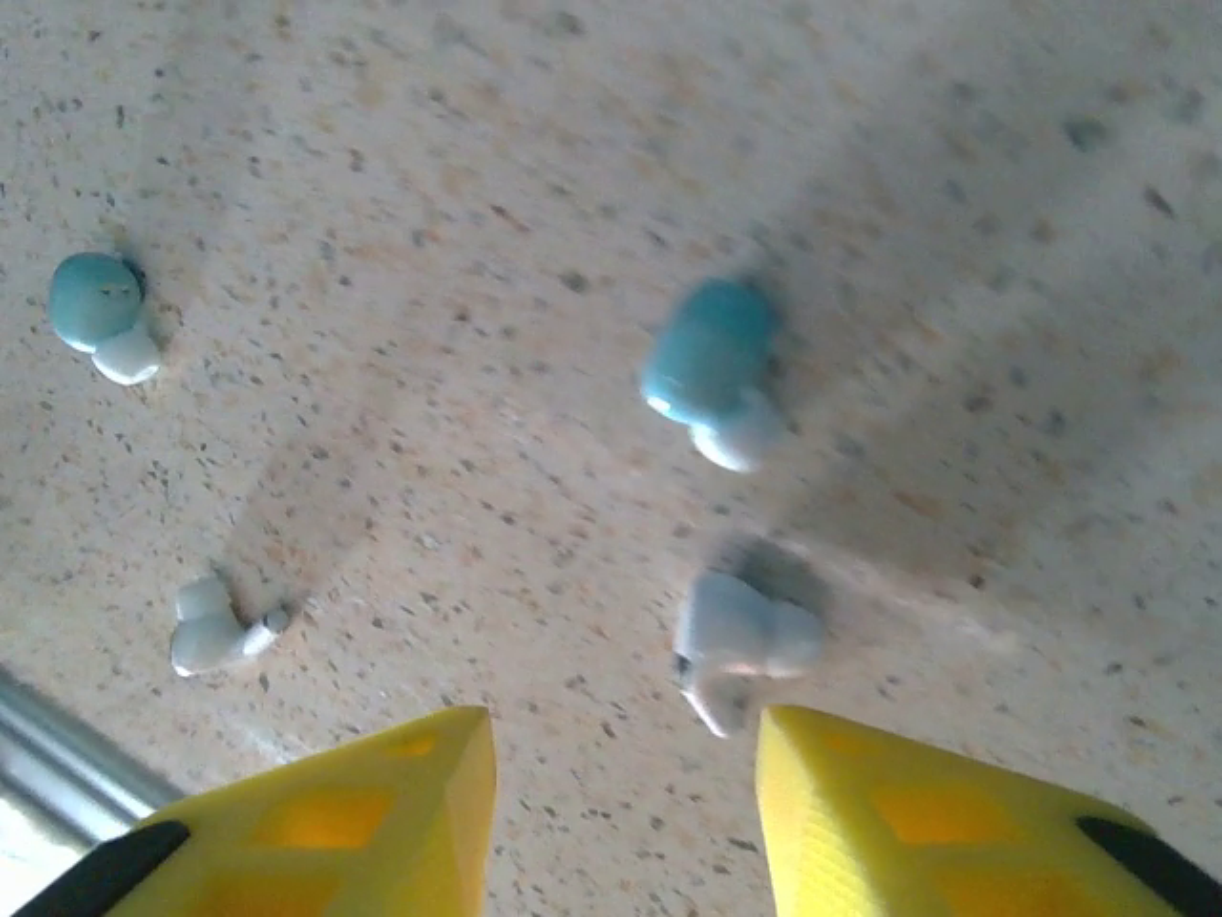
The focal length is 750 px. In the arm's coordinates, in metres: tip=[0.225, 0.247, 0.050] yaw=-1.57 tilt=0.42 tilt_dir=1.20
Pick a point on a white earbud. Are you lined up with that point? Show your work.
White earbud: pixel (743, 637)
Spot straight below the gripper: (703, 615)
Offset right in the picture: about 0.007 m
Offset up in the picture: about -0.003 m
Picture right, in the arm's axes = (cos(yaw), sin(yaw)) = (cos(-1.57), sin(-1.57)) = (0.001, -1.000)
Picture up, in the arm's axes = (-sin(yaw), cos(yaw)) = (1.000, 0.001)
Move = offset right * picture right + offset up * picture up = 0.007 * (0.001, -1.000) + (-0.003) * (1.000, 0.001) = (-0.003, -0.007) m
Goal = tip + move = (0.225, 0.247) + (-0.003, -0.007) = (0.222, 0.240) m
Length of the move = sqrt((-0.003)^2 + (-0.007)^2) = 0.008 m
Lined up (within 0.02 m)? 0.008 < 0.02, so yes
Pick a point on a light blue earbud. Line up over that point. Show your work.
Light blue earbud: pixel (707, 365)
Spot straight below the gripper: (703, 615)
Offset right in the picture: about 0.002 m
Offset up in the picture: about 0.043 m
Picture right, in the arm's axes = (cos(yaw), sin(yaw)) = (cos(-1.57), sin(-1.57)) = (0.001, -1.000)
Picture up, in the arm's axes = (-sin(yaw), cos(yaw)) = (1.000, 0.001)
Move = offset right * picture right + offset up * picture up = 0.002 * (0.001, -1.000) + 0.043 * (1.000, 0.001) = (0.043, -0.002) m
Goal = tip + move = (0.225, 0.247) + (0.043, -0.002) = (0.268, 0.245) m
Length of the move = sqrt(0.043^2 + (-0.002)^2) = 0.043 m
Lined up to begin with (within 0.02 m)? 0.043 >= 0.02, so no
